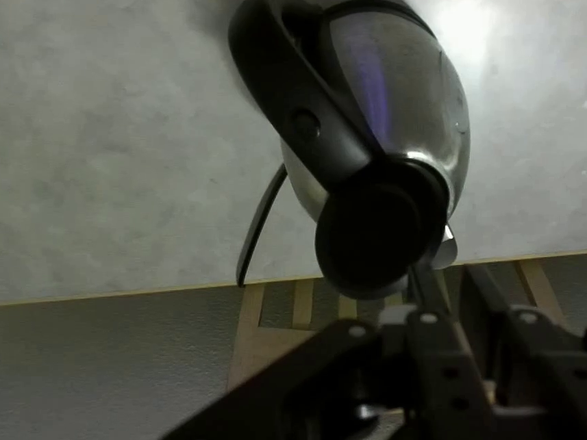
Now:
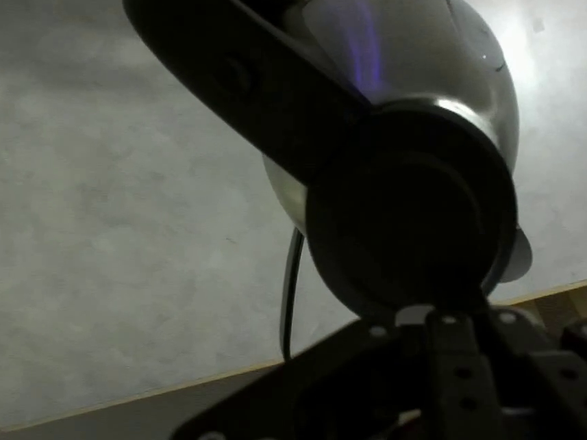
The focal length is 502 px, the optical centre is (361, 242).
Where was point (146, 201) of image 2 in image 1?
[146, 136]
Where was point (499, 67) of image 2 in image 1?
[464, 131]
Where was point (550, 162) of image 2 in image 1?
[478, 170]
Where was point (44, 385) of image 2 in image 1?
[10, 273]
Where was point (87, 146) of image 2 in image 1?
[102, 80]
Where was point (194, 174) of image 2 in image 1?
[194, 123]
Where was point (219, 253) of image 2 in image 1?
[201, 190]
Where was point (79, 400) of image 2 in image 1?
[42, 290]
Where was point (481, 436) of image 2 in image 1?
on the gripper
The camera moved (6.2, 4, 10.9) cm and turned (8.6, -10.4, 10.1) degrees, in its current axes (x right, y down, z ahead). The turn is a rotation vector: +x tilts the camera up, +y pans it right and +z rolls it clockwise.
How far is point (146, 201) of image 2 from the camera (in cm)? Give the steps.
Match in image 1: (146, 136)
Lens distortion: small
Corrected for the turn = (146, 136) rotated by (-8.6, 10.4, -10.1) degrees = (242, 245)
Shift in x = 242 - 146 = 96 px
Pixels from centre = 242 - 361 = -119 px
Depth = (focal length * move right - pixels from centre * move ahead) / shift = (502 * 6.2 - (-119) * 10.9) / 96 = (3112.4 - (-1297.1)) / 96 = 4409.5 / 96 = 45.9 cm
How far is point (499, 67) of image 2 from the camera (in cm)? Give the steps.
Match in image 1: (464, 131)
Lens distortion: small
Corrected for the turn = (464, 131) rotated by (-8.6, 10.4, -10.1) degrees = (544, 179)
Shift in y = 179 - 67 = 112 px
Pixels from centre = 179 - 242 = -63 px
Depth = (focal length * move down - pixels from centre * move ahead) / shift = (502 * 4 - (-63) * 10.9) / 112 = (2008 - (-686.7)) / 112 = 2694.7 / 112 = 24.1 cm
